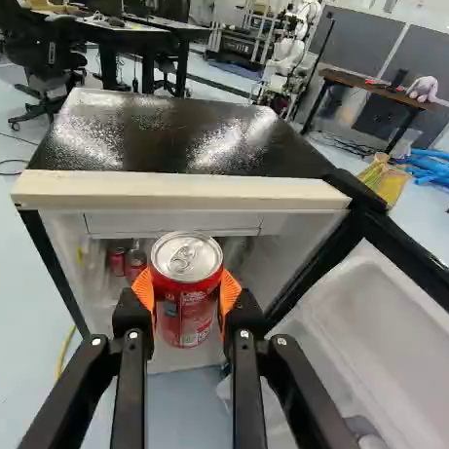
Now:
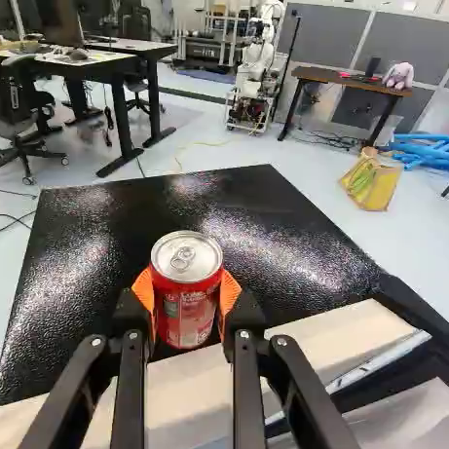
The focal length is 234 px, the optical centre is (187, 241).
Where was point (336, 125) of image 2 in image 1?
[355, 132]
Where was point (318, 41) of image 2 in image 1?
[349, 46]
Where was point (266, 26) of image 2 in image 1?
[299, 22]
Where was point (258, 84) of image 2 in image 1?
[284, 79]
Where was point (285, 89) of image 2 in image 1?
[311, 89]
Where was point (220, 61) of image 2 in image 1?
[252, 58]
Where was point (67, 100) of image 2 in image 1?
[98, 73]
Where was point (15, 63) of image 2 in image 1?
[57, 20]
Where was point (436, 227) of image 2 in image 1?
[435, 238]
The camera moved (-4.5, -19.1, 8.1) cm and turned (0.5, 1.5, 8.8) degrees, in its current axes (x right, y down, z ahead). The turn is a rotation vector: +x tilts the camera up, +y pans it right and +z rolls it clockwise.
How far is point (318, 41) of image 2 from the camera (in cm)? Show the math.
Same point in image 1: (349, 46)
Lens distortion: too large to triangulate
Depth by eye ≈ 245.3 cm
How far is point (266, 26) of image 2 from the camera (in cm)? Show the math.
Same point in image 1: (299, 22)
Lens distortion: too large to triangulate
Depth by eye ≈ 199.3 cm
